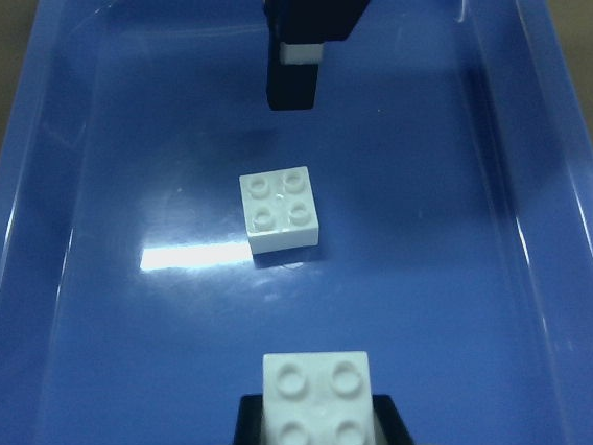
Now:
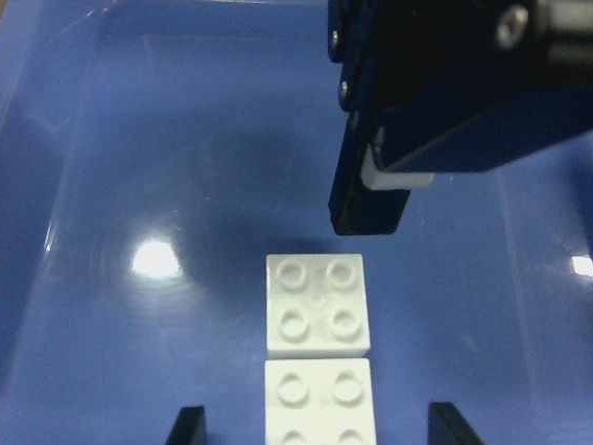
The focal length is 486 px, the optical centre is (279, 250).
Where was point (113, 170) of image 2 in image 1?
[126, 128]
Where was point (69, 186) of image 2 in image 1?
[94, 142]
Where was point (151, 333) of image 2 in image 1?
[164, 239]
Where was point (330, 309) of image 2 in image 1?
[288, 205]
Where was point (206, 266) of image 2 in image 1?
[200, 191]
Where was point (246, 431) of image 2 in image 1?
[236, 299]
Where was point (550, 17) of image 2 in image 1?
out of view
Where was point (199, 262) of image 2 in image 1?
[195, 188]
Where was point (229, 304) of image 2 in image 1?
[218, 215]
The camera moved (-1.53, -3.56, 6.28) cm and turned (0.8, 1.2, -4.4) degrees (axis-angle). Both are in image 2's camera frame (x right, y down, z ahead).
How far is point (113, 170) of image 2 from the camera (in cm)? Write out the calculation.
Same point in image 1: (126, 128)
Lens distortion: small
Without the rotation = (126, 128) rotated by (-0.8, -1.2, 4.4) degrees = (125, 123)
Shift in y = 123 - 170 = -47 px
Pixels from centre = 123 - 250 = -127 px
Depth = (focal length * move down - pixels from centre * move ahead) / shift = (486 * (-3.56) - (-127) * 6.28) / (-47) = (-1730.16 - (-797.56)) / (-47) = -932.6 / (-47) = 19.8 cm
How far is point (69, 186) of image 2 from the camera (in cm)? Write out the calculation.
Same point in image 1: (94, 142)
Lens distortion: small
Without the rotation = (94, 142) rotated by (-0.8, -1.2, 4.4) degrees = (92, 134)
Shift in y = 134 - 186 = -52 px
Pixels from centre = 134 - 250 = -116 px
Depth = (focal length * move down - pixels from centre * move ahead) / shift = (486 * (-3.56) - (-116) * 6.28) / (-52) = (-1730.16 - (-728.48)) / (-52) = -1001.68 / (-52) = 19.3 cm
